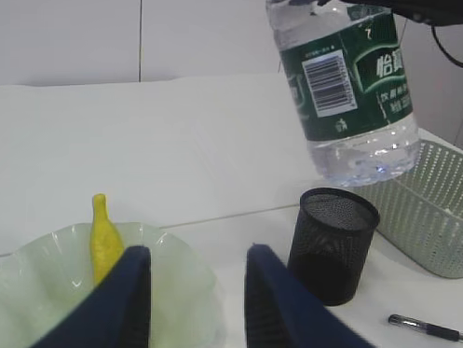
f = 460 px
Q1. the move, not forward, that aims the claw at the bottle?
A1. 76 mm right, then 36 mm up

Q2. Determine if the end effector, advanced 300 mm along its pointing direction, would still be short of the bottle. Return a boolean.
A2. False

